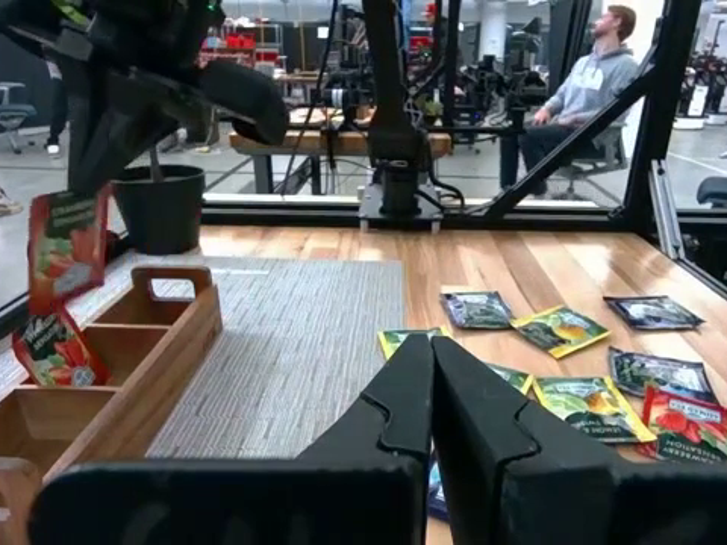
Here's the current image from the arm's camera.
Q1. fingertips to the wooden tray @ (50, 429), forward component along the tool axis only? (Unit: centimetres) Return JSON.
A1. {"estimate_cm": 15.6}

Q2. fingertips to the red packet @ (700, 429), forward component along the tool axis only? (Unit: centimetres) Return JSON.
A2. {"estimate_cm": 18.7}

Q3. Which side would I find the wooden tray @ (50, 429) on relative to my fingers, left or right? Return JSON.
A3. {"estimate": "left"}

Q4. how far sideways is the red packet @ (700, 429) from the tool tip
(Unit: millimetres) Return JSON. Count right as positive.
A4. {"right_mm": 204}

